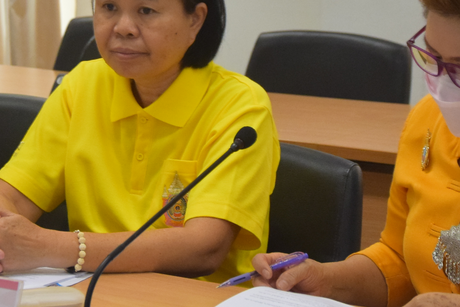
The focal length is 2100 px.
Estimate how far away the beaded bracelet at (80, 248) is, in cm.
310.9
